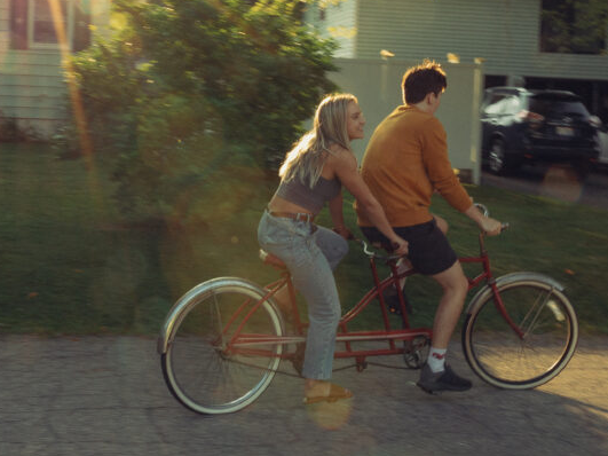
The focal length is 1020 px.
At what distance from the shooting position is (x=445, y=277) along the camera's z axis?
5832mm

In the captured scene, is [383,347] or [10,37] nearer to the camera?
[383,347]

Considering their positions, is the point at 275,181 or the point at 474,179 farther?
the point at 474,179

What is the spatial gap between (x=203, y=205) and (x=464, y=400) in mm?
3978

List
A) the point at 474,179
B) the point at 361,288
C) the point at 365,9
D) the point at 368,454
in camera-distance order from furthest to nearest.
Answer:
the point at 365,9, the point at 474,179, the point at 361,288, the point at 368,454

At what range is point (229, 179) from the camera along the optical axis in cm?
924

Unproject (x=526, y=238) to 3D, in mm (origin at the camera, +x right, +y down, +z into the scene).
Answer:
(2524, 115, 12011)

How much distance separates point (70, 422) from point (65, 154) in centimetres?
492

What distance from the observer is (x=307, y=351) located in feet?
18.1

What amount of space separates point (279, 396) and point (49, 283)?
294cm

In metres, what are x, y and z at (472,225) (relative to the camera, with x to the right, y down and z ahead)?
(2.01, -0.04, 12.55)

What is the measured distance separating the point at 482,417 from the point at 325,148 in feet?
5.78

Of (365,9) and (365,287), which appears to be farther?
(365,9)

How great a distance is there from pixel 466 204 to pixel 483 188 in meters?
11.7

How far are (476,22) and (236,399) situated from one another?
88.3 feet

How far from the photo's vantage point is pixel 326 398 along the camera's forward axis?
5538 mm

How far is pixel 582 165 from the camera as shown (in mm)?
21052

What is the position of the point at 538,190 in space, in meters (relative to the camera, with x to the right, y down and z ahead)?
(4.11, -0.67, 18.47)

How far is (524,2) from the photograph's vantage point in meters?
31.1

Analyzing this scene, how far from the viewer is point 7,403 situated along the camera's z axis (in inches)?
214

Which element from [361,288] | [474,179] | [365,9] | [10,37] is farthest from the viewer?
[365,9]

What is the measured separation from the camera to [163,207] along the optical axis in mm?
10811

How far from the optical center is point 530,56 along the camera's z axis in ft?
103
